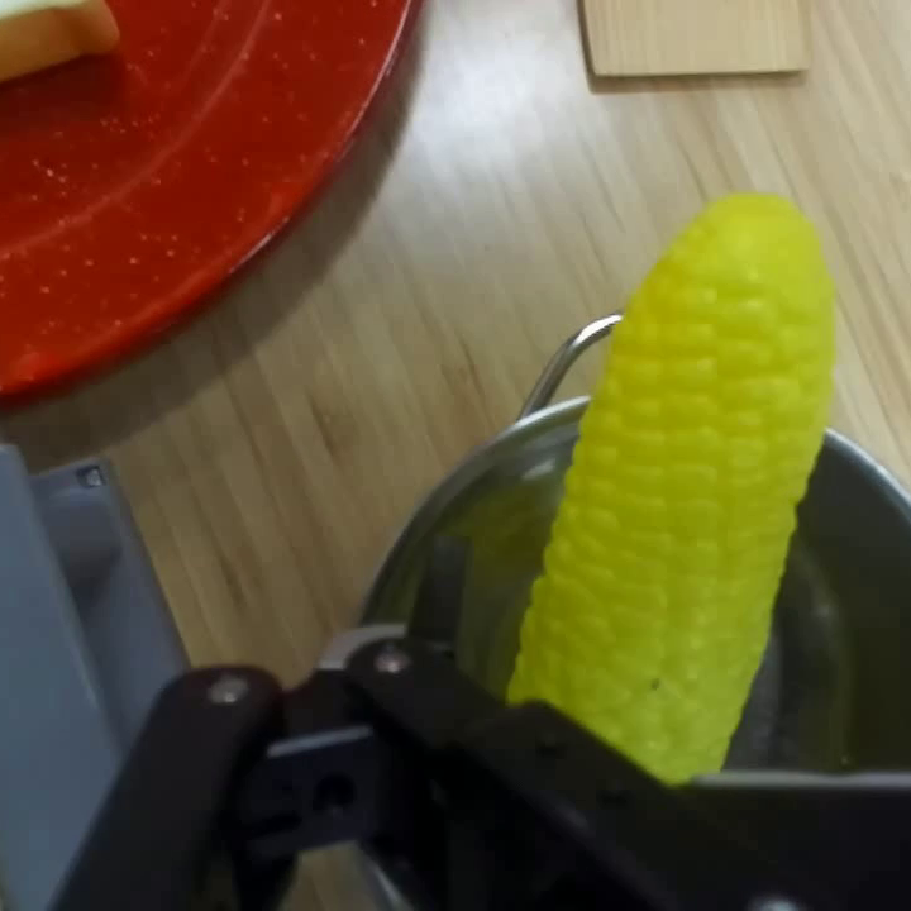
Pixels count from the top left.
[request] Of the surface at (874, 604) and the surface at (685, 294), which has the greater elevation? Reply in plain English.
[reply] The one that's higher is the surface at (685, 294).
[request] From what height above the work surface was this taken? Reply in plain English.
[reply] The lens's height over the work surface is 21.5 cm.
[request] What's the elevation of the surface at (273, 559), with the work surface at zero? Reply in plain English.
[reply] Measured up from the work surface, the surface at (273, 559) is at 0.0 cm.
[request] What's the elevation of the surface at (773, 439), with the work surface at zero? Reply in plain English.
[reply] The surface at (773, 439) is 8.7 cm above the work surface.
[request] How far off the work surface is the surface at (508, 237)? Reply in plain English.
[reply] Relative to the work surface, the height of the surface at (508, 237) is 0.0 cm.
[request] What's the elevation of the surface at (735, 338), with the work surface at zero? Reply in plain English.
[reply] Measured up from the work surface, the surface at (735, 338) is at 9.1 cm.
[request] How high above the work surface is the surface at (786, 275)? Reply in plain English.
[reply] Relative to the work surface, the height of the surface at (786, 275) is 9.3 cm.
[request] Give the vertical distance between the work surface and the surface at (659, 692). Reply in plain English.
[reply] The surface at (659, 692) is 7.3 cm above the work surface.
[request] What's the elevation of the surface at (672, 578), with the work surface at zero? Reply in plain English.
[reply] Measured up from the work surface, the surface at (672, 578) is at 8.0 cm.
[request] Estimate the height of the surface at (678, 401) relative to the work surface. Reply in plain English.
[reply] Relative to the work surface, the height of the surface at (678, 401) is 8.8 cm.
